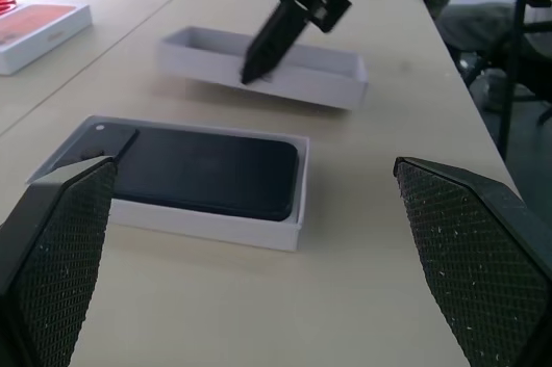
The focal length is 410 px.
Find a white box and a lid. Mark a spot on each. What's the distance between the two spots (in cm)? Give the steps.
White box: at (197, 217), depth: about 23.3 cm
Lid: at (301, 75), depth: about 32.2 cm
Offset in the image plane: about 12.1 cm
Depth offset = 32.2 - 23.3 = 8.9 cm
Distance = sqrt(offset in the image plane^2 + depth offset^2) = sqrt(12.1^2 + 8.9^2) = 15.0 cm
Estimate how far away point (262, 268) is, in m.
0.219
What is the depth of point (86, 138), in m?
0.296
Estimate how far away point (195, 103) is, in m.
0.370
